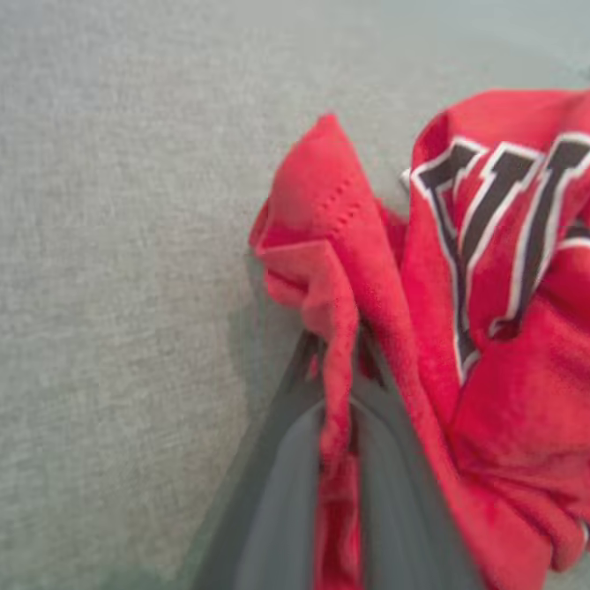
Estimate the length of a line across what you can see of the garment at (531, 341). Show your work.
Real span ≈ 13.8 cm
Edges: (487, 92), (572, 565)
Apparent span = √((572 − 487)² + (565 − 92)²) = 481 px
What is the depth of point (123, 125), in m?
0.154
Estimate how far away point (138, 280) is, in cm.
12.7
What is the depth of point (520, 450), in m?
0.098
